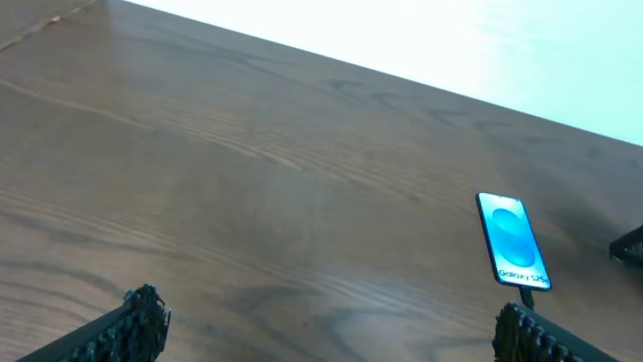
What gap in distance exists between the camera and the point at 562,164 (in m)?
0.682

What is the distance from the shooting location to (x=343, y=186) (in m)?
0.539

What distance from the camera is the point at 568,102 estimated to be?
76.0cm

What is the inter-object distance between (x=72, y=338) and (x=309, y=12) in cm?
75.7

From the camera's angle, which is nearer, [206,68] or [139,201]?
[139,201]

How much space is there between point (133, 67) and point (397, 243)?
0.528 m

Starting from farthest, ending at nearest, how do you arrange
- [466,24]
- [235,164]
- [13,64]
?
1. [466,24]
2. [13,64]
3. [235,164]

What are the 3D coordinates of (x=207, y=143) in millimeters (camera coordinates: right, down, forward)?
(-166, -55, 550)

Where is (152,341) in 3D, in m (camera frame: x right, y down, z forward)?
(-0.045, 0.042, 0.098)

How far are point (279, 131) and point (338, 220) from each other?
0.187 metres

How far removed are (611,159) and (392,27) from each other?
512mm

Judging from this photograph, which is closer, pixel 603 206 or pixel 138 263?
pixel 138 263

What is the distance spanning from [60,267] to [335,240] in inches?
11.83

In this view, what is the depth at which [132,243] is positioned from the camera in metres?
0.419

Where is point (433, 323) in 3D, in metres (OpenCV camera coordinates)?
(0.127, 0.162, 0.416)

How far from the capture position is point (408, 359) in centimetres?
38.3

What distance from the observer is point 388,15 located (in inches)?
28.11

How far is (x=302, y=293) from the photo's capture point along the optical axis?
0.413m

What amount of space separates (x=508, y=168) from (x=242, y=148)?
45.1 centimetres

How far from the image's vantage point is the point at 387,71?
0.793 m

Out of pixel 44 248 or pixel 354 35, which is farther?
pixel 354 35

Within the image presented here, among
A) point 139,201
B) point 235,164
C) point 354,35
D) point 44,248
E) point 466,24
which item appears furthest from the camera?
point 354,35

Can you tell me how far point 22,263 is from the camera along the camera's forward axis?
381 mm
